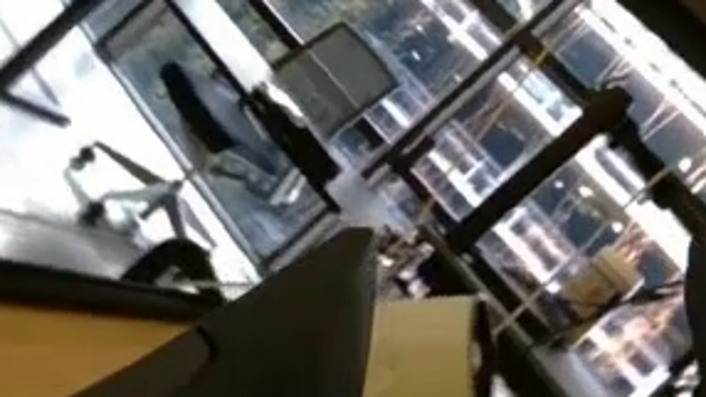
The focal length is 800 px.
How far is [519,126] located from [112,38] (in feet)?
7.122

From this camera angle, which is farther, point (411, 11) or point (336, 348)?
point (411, 11)

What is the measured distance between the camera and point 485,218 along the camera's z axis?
4.392 ft

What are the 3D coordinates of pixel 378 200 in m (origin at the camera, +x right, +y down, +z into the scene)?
(0.093, 0.005, 2.649)

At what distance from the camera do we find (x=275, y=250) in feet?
12.241

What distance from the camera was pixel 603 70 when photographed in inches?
135.69

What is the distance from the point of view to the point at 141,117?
4067 millimetres

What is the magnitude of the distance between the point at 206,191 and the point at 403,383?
313.2cm

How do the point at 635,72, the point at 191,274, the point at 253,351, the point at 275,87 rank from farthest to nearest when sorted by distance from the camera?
the point at 635,72 → the point at 275,87 → the point at 191,274 → the point at 253,351

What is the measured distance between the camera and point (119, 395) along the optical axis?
6.6cm

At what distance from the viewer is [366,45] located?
10.877ft

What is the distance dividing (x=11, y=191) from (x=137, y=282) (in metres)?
2.230

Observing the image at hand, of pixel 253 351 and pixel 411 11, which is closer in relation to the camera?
pixel 253 351

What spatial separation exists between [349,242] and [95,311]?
1.724ft

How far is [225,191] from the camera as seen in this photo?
367.4cm

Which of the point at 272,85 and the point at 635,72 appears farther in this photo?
the point at 635,72

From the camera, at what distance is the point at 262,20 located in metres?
4.030

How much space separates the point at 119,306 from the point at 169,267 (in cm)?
11.6

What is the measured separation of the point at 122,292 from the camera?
2.021 ft

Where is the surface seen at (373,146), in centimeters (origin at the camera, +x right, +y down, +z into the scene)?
(10.8, -24.6, 374.8)

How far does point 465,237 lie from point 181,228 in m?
2.075

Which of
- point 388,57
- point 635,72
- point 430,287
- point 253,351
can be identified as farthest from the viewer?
point 388,57

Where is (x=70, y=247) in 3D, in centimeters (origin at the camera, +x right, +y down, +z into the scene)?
(-89.5, 15.1, 272.2)
